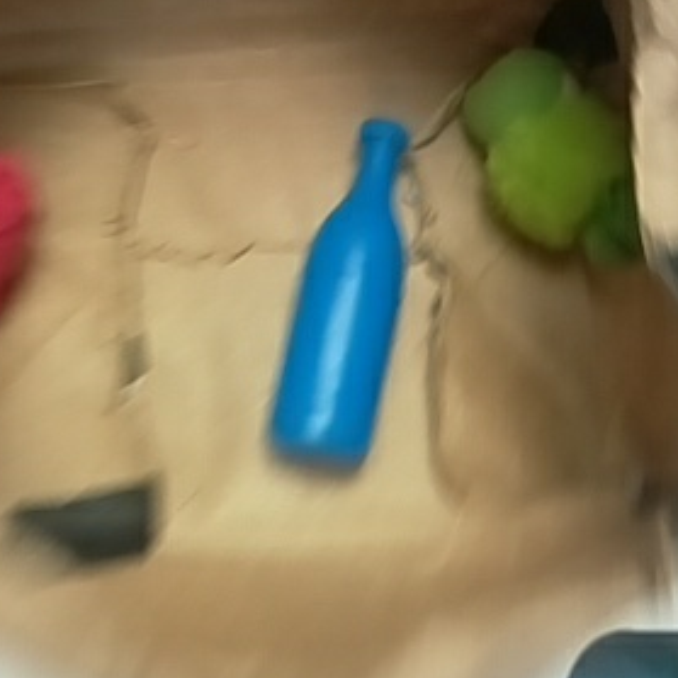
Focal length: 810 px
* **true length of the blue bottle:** 0.112 m
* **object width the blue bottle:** 0.031 m
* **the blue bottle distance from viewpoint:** 0.240 m
